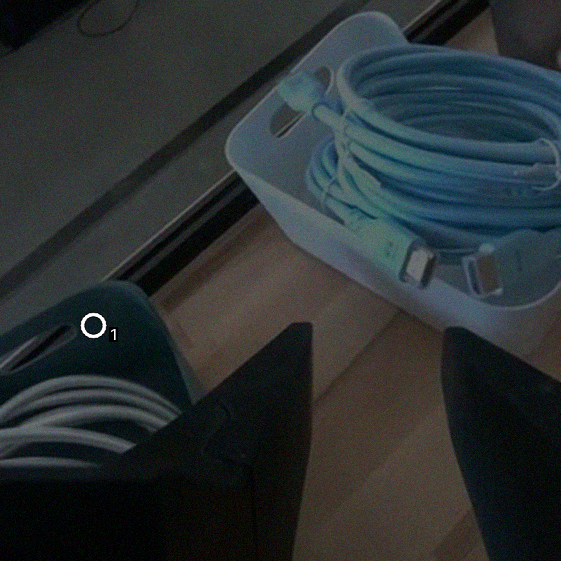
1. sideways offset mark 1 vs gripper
Relative to the jaws, the side-to-side position of mark 1 is 5.3 inches left.
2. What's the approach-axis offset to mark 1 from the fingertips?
The remaining forward travel before the fingers are even with mark 1 is 6.9 inches.
